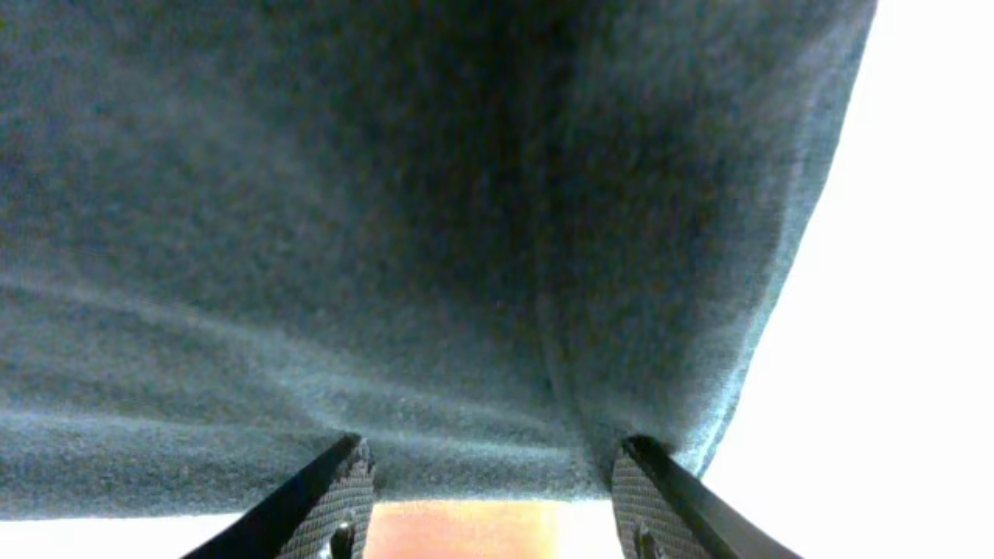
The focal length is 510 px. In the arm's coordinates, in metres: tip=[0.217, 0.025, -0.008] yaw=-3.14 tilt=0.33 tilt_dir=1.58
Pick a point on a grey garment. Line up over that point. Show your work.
Grey garment: at (401, 222)
Going straight down, the gripper lands at: (491, 431)
Offset right in the picture ~ -0.015 m
Offset up in the picture ~ 0.040 m
Picture right, in the arm's axes = (cos(yaw), sin(yaw)) = (cos(-3.14), sin(-3.14)) = (-1.000, -0.002)
Picture up, in the arm's axes = (-sin(yaw), cos(yaw)) = (0.002, -1.000)
Move = offset right * picture right + offset up * picture up = -0.015 * (-1.000, -0.002) + 0.040 * (0.002, -1.000) = (0.015, -0.040) m
New position = tip + move = (0.217, 0.025) + (0.015, -0.040) = (0.232, -0.015) m
Length of the move = sqrt(0.015**2 + (-0.040)**2) = 0.043 m
Lined up before the move (within 0.02 m)? 0.043 >= 0.02, so no
